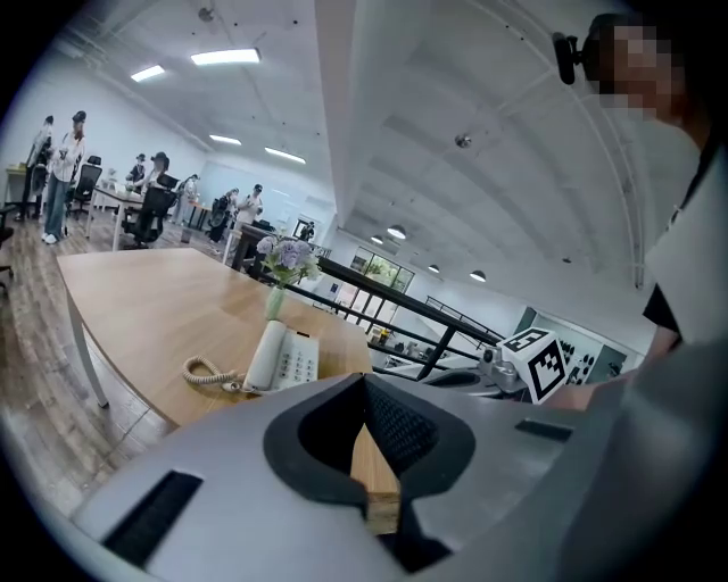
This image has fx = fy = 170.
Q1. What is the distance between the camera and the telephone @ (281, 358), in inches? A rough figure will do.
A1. 15 inches from the camera.

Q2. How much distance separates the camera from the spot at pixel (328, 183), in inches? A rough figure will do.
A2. It's about 177 inches away.

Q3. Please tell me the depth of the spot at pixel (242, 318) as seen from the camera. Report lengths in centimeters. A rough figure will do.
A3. That's 52 centimeters.

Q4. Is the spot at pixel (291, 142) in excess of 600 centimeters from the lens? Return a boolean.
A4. false

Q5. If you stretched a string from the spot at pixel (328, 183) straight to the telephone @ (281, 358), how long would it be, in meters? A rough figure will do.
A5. About 5.34 meters apart.

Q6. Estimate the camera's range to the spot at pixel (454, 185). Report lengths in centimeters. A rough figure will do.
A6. The depth is 312 centimeters.

